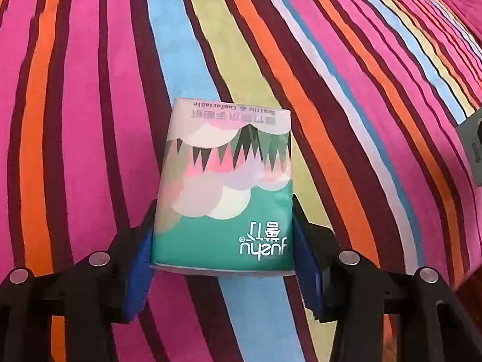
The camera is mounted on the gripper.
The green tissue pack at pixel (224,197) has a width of 4.6 centimetres.
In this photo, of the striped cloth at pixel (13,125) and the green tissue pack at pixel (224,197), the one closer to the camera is the green tissue pack.
